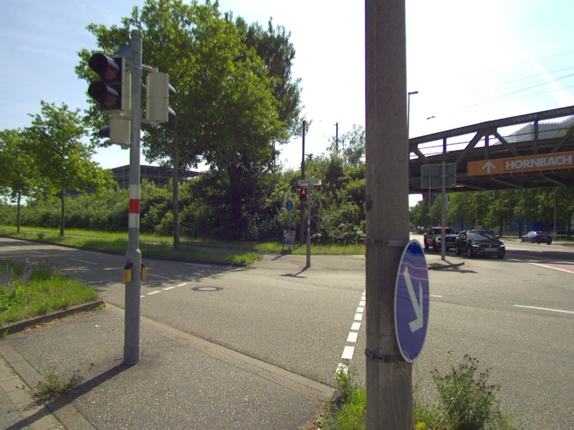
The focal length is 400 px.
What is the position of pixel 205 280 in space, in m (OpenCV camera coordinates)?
(-2.36, 1.85, 11.31)

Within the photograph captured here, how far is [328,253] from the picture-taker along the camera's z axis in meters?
21.1

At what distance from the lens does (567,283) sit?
12319 millimetres

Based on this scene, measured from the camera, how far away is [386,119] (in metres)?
1.98

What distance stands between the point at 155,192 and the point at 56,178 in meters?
20.9

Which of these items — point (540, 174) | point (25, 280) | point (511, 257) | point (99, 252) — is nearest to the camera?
point (25, 280)

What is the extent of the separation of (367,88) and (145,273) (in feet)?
39.4

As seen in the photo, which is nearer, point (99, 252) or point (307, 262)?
point (307, 262)

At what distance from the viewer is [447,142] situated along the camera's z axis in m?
30.7

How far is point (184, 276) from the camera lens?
39.9ft

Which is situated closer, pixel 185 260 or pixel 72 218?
pixel 185 260

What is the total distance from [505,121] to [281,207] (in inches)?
661

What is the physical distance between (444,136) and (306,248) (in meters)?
14.3

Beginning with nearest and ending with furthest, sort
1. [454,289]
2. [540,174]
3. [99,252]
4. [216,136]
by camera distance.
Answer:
[454,289] < [216,136] < [99,252] < [540,174]

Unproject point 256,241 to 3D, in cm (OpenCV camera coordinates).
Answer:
(-235, 200, 3051)

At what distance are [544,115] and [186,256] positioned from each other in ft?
78.6

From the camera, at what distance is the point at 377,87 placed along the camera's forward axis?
6.76ft

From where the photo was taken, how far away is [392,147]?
2.01 metres

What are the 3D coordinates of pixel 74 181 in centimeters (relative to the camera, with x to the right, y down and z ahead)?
(-1695, -259, 3049)

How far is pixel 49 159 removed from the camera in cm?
3171

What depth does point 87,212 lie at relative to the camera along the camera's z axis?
212 feet

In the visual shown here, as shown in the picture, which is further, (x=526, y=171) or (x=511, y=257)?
(x=526, y=171)

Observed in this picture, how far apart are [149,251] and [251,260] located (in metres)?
9.14
